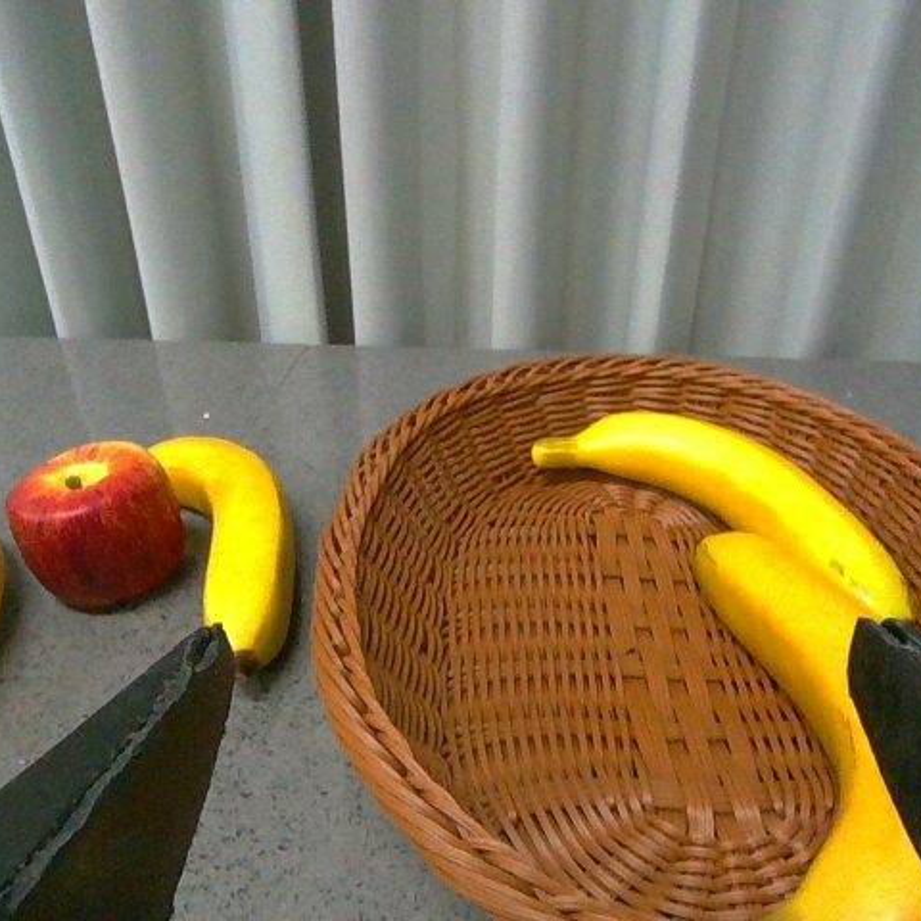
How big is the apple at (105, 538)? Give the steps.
True size: about 7.2 cm
Endpoints: (63, 454), (136, 598)
Apparent size = sqrt((136 - 63)^2 + (598 - 454)^2) = 161 px
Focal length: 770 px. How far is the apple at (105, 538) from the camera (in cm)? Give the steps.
Depth = focal length * true size / apparent size = 770 * 7.2 / 161 = 34.4 cm
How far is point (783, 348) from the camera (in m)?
0.643
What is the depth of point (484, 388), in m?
0.396
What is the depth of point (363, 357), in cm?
60.7
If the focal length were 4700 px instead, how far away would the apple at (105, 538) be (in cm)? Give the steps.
Depth = focal length * true size / apparent size = 4700 * 7.2 / 161 = 210.2 cm
